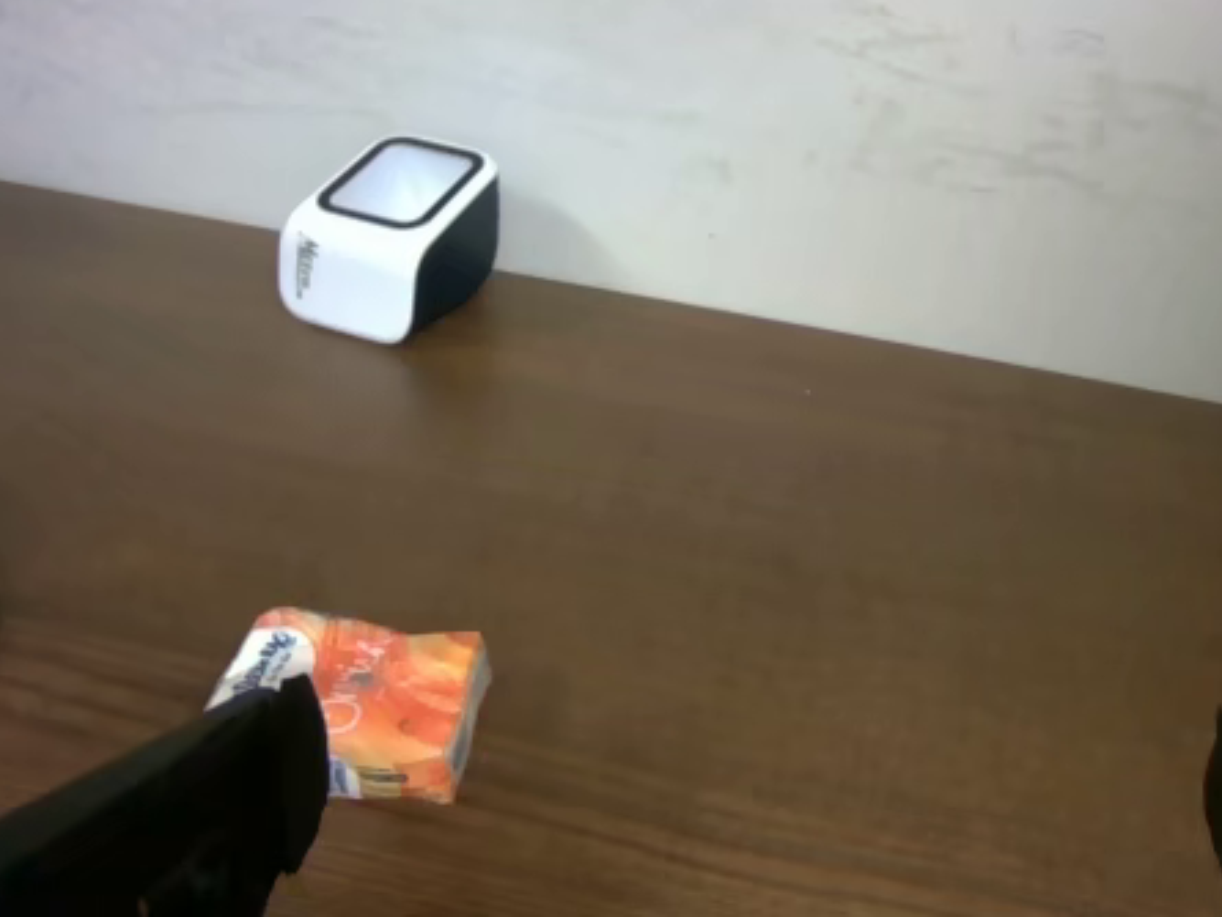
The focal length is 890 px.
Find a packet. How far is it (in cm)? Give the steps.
Location: (402, 682)
Edges: (335, 795), (359, 621)
Size in the image = sqrt((359 - 335)^2 + (795 - 621)^2) = 176 px
True size ≈ 5.4 cm
Distance from the camera = focal length * true size / size in the image = 890 * 5.4 / 176 = 27.3 cm
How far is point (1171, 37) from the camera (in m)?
0.52
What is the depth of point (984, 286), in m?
0.60
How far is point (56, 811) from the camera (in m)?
0.07
